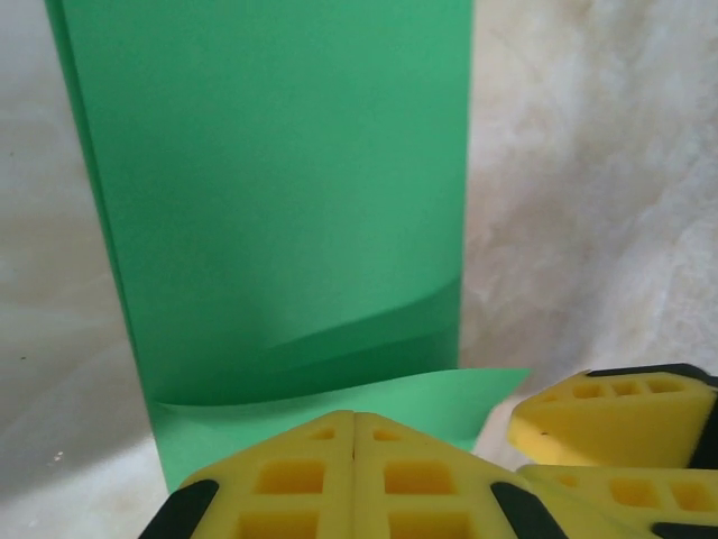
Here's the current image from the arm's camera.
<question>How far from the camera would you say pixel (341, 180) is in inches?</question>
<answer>Approx. 4.2 inches.</answer>
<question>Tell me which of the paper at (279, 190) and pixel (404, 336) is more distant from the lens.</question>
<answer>Pixel (404, 336).</answer>
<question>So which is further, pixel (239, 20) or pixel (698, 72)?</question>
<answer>Pixel (698, 72).</answer>
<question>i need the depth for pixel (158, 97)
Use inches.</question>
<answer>Approx. 3.1 inches.</answer>
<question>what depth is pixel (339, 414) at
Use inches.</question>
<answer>Approx. 3.5 inches.</answer>
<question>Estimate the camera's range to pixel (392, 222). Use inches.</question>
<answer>Approx. 4.8 inches.</answer>
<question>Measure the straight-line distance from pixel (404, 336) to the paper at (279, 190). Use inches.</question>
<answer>Approx. 2.4 inches.</answer>
